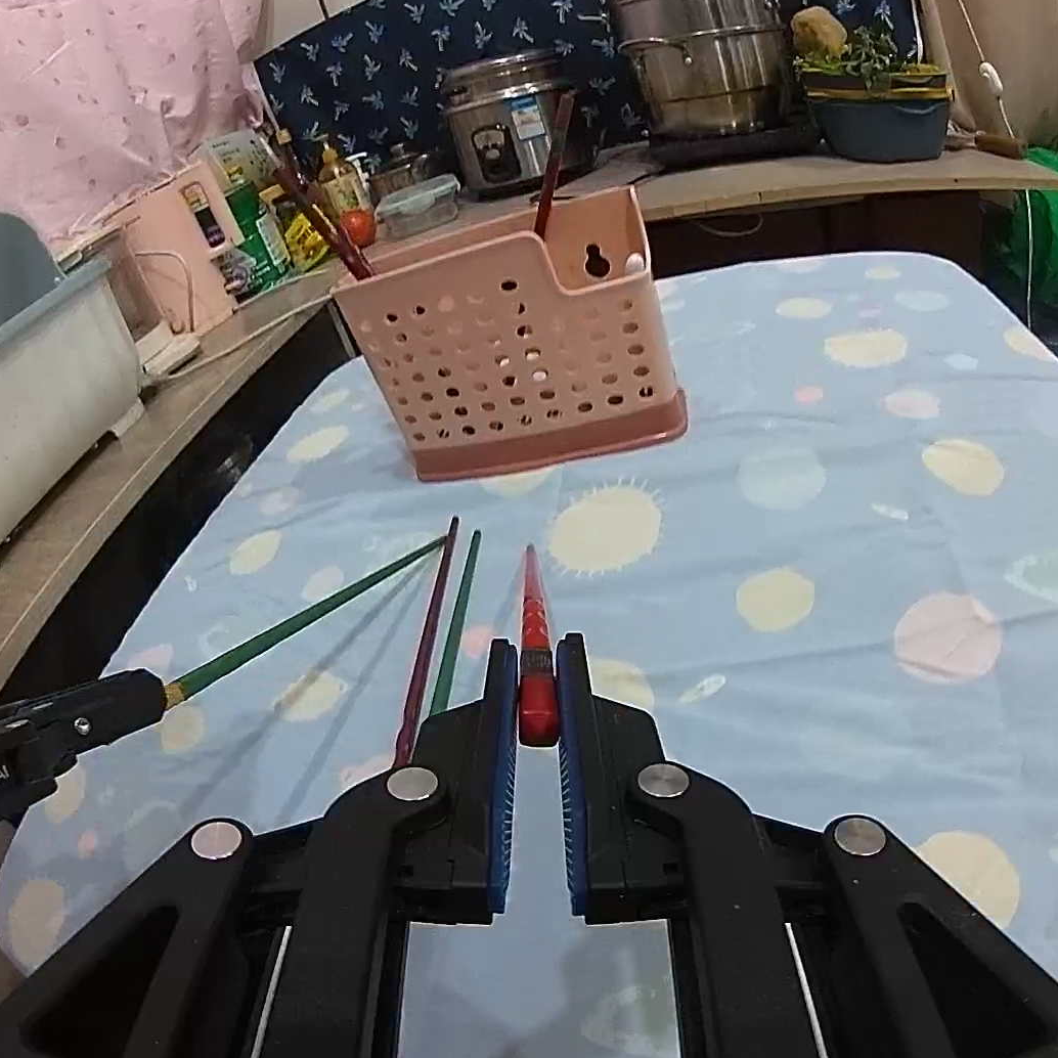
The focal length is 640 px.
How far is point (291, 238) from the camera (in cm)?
110.8
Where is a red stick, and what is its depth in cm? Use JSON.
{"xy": [431, 626], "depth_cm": 31.8}
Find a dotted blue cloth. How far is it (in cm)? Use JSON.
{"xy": [902, 584], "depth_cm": 24.3}
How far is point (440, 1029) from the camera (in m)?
0.158
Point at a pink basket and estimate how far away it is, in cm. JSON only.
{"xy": [511, 349], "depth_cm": 35.7}
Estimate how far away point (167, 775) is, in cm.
28.1
